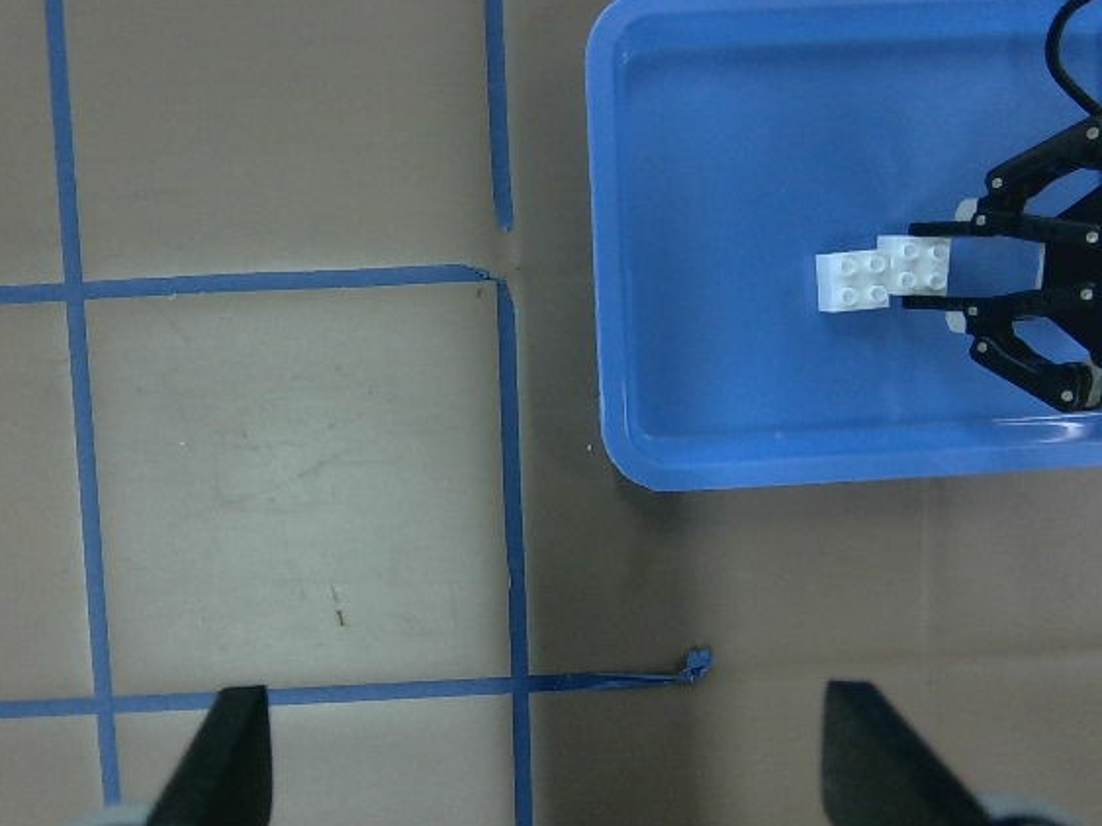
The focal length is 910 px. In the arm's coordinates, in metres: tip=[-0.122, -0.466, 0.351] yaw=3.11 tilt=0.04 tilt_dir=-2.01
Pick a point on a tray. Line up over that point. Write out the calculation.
Tray: pixel (778, 124)
Spot straight below the gripper: (493, 424)
Offset right in the picture ≈ 0.161 m
Offset up in the picture ≈ 0.167 m
Picture right, in the arm's axes = (cos(yaw), sin(yaw)) = (cos(3.11), sin(3.11)) = (-1.000, 0.032)
Picture up, in the arm's axes = (-sin(yaw), cos(yaw)) = (-0.032, -1.000)
Move = offset right × picture right + offset up × picture up = 0.161 × (-1.000, 0.032) + 0.167 × (-0.032, -1.000) = (-0.166, -0.162) m
Target = tip + move = (-0.122, -0.466) + (-0.166, -0.162) = (-0.288, -0.628) m
Distance to move = √((-0.166)² + (-0.162)²) = 0.232 m
Lined up to begin with (within 0.02 m)? 0.232 ≥ 0.02, so no
